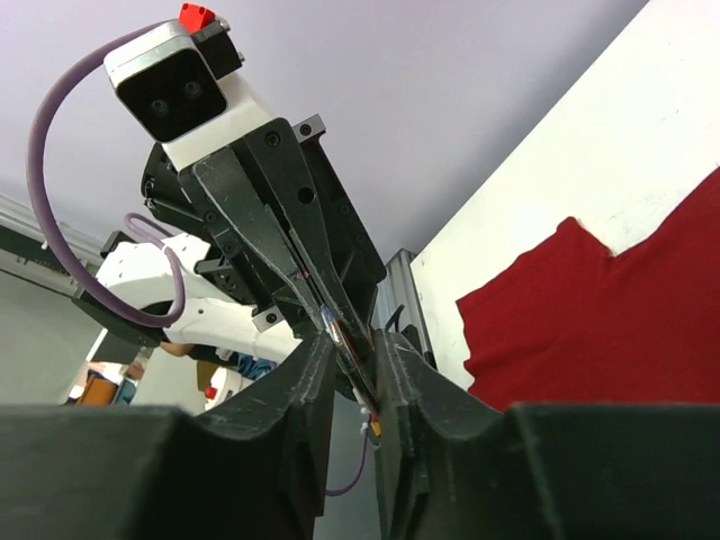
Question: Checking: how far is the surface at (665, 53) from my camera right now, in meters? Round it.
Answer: About 0.50 m.

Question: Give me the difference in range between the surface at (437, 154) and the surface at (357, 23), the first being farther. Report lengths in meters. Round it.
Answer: About 0.12 m.

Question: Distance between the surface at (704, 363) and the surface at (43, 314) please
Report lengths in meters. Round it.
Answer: ~2.98 m

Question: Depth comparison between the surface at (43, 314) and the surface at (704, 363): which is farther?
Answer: That's the surface at (43, 314).

